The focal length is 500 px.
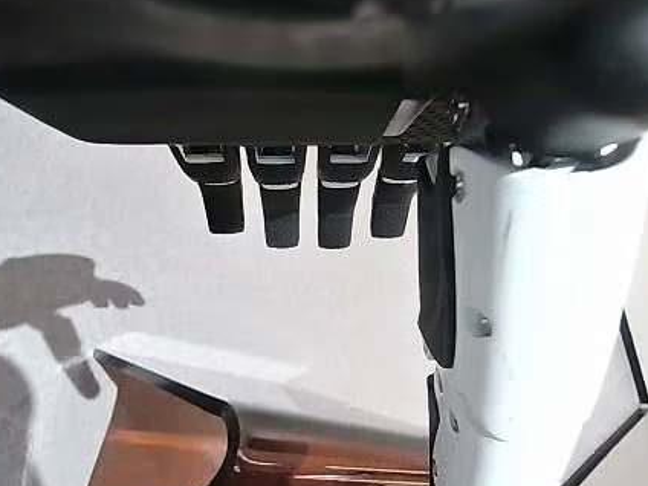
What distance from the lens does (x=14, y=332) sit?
51.2cm

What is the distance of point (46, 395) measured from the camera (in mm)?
520

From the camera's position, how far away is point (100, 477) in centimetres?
54.0

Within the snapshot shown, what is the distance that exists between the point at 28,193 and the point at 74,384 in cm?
21.8

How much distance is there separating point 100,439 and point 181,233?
0.269 m

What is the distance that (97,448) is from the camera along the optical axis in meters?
0.543

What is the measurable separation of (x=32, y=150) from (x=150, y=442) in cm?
36.6

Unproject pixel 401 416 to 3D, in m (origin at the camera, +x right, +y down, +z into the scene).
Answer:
(0.138, 0.313, 0.870)

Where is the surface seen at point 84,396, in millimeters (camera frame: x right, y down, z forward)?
(-271, 174, 544)

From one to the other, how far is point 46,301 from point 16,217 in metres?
0.096

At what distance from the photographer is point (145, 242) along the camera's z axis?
0.623 meters

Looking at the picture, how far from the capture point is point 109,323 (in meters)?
0.576

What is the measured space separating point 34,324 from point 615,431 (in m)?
1.440

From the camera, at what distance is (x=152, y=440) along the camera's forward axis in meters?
0.584

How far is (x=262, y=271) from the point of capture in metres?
0.728

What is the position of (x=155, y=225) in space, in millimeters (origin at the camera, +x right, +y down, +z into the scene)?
(-218, -21, 635)

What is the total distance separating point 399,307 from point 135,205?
505 millimetres

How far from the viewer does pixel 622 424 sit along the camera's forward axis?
4.497 feet
